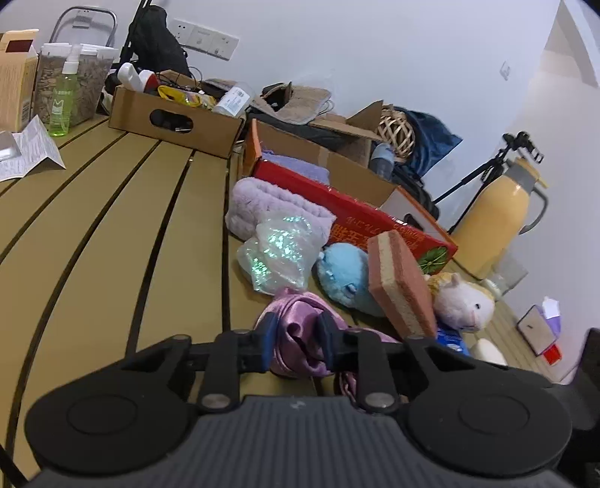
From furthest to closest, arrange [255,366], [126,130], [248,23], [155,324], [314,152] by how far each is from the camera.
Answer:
1. [248,23]
2. [314,152]
3. [126,130]
4. [155,324]
5. [255,366]

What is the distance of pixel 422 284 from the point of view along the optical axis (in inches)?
9.73

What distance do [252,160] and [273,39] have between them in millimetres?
813

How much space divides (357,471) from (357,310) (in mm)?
224

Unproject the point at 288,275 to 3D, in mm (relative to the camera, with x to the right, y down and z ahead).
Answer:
(-7, 17, 199)

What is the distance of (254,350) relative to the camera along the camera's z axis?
97 mm

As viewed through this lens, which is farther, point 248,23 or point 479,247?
point 248,23

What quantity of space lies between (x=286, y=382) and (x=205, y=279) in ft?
0.317

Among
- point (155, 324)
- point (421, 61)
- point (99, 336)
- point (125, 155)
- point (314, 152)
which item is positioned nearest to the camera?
point (99, 336)

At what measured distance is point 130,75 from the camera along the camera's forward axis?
0.265 meters

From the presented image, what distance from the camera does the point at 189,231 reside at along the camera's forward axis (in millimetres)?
240

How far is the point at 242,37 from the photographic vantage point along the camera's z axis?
0.743m

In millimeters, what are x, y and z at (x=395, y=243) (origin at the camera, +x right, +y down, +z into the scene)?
(84, -7, 235)

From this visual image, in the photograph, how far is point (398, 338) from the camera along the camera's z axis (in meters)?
0.248

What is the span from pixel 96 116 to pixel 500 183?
84.9 cm

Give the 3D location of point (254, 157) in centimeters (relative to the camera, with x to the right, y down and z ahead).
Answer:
(-4.4, -9.2, 26.5)

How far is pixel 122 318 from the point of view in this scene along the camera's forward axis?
14.1cm

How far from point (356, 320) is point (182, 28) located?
1026 millimetres

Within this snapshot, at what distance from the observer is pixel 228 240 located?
0.840ft

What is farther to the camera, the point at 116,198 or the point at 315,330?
the point at 116,198

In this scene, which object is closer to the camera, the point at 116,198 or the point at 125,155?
the point at 116,198

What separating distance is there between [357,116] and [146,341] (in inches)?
35.44

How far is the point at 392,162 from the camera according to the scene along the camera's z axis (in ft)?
2.400
